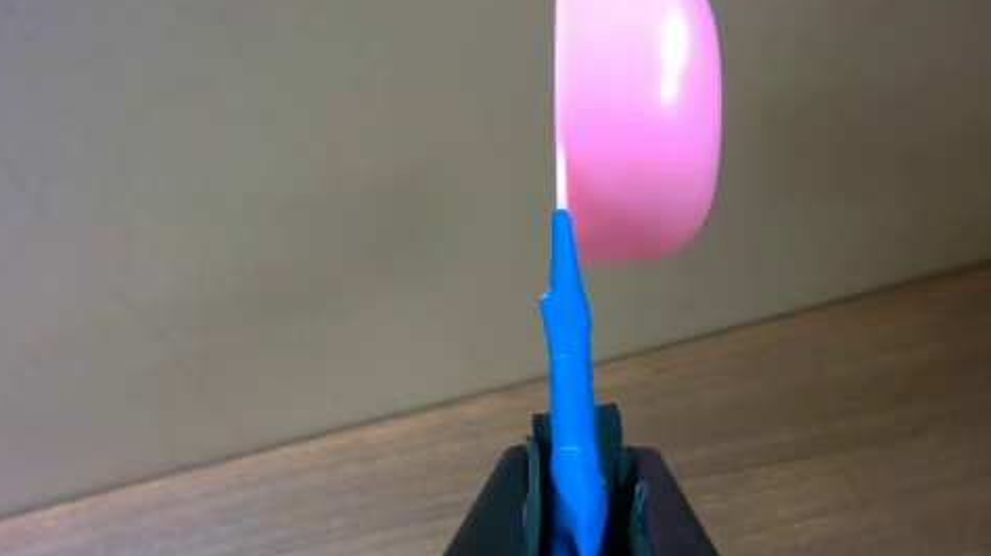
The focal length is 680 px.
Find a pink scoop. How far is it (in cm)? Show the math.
Pixel: (638, 42)
Edges: (555, 104), (720, 104)
Size in the image = 720 - 555 = 165 px
Physical size ≈ 3.4 cm
Depth = focal length * physical size / size in the image = 680 * 3.4 / 165 = 14.0 cm
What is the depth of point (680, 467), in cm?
52.5
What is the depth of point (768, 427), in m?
0.539
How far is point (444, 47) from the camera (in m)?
0.382
